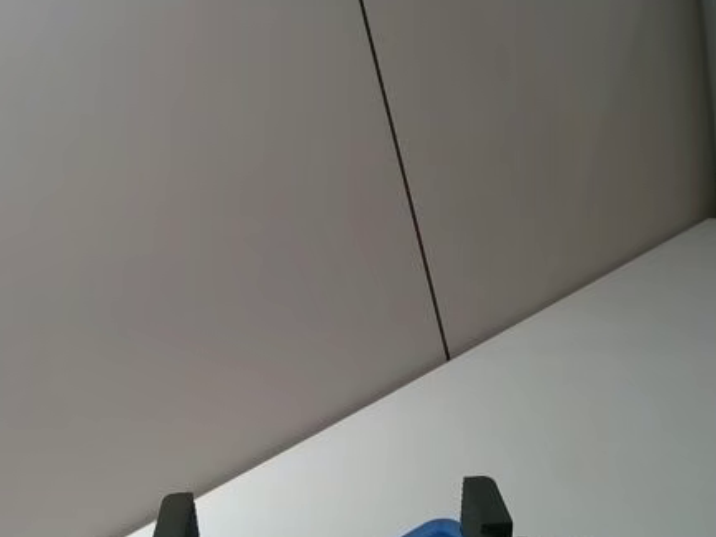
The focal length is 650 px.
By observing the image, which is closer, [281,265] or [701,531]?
[701,531]

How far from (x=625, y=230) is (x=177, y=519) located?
2.383 ft

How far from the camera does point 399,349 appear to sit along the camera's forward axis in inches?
25.29

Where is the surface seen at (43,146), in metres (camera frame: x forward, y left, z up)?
(0.453, 0.227, 0.089)

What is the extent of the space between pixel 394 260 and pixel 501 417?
0.569 feet

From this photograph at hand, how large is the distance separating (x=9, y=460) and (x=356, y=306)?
0.318 meters

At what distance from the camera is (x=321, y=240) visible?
58.2cm

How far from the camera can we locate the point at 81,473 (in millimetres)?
491

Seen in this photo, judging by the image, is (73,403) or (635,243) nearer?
(73,403)

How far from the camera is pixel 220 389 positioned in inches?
21.53

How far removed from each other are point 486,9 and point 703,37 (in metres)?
0.315

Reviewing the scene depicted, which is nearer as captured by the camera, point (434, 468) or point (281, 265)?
point (434, 468)

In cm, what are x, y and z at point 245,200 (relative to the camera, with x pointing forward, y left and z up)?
(53.9, 9.4, 5.6)

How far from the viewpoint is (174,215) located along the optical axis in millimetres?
509

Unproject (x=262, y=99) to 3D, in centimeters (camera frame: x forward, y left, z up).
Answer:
(53.7, 8.0, 13.9)

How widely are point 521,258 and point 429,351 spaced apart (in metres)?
0.146

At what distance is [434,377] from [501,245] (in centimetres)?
15.8

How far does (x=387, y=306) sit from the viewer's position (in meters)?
0.628

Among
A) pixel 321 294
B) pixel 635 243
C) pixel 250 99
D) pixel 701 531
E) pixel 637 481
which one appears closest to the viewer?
pixel 701 531

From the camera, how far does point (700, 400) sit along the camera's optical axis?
0.510 m

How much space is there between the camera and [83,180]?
1.542ft

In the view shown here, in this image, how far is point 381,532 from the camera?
0.449 m

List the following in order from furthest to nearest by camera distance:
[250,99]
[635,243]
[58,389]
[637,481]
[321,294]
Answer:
[635,243], [321,294], [250,99], [58,389], [637,481]
